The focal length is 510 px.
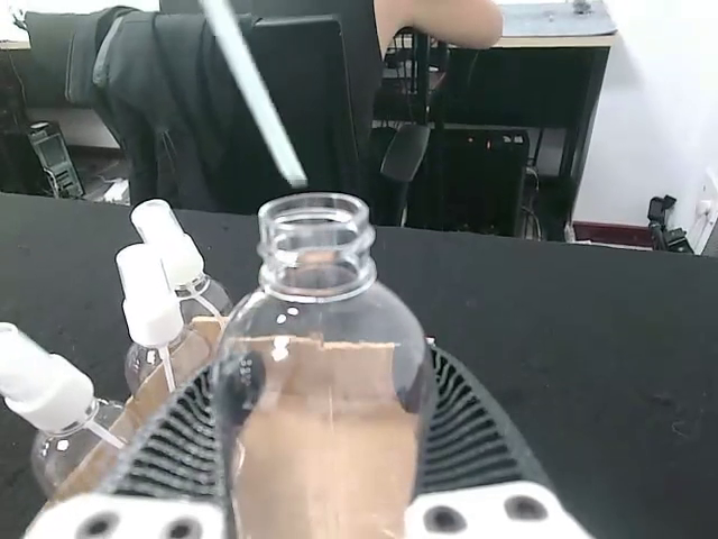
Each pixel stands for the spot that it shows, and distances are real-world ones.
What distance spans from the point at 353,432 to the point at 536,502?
35 mm

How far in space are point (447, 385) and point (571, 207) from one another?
1.762 metres

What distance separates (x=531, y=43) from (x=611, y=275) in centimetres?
123.3

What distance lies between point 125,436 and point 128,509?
0.151m

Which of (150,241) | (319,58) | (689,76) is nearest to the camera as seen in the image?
(150,241)

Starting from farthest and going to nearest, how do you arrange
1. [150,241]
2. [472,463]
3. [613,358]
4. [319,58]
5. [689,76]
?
[689,76] > [319,58] > [613,358] > [150,241] > [472,463]

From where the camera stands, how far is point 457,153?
4.950ft

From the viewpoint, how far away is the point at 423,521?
0.075 m

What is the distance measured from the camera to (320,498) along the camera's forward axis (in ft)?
0.330

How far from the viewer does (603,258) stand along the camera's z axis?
0.407m

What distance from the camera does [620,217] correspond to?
167.0 cm

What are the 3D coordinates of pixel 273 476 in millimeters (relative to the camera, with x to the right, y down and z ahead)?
(-16, 42, 101)

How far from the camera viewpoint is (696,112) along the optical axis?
4.555 ft

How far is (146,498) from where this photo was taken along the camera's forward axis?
8.0 cm

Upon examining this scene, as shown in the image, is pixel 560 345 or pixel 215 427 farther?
pixel 560 345

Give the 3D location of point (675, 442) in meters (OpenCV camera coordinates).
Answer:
(0.174, 0.097, 0.275)

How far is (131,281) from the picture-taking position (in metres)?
0.204

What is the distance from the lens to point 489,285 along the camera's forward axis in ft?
1.284

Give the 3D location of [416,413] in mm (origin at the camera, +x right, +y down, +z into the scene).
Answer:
(13, 30, 103)

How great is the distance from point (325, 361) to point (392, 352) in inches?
0.54

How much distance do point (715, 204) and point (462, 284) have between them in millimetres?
1171

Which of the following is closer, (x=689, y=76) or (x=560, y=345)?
(x=560, y=345)

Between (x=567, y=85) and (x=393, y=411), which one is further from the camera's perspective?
(x=567, y=85)
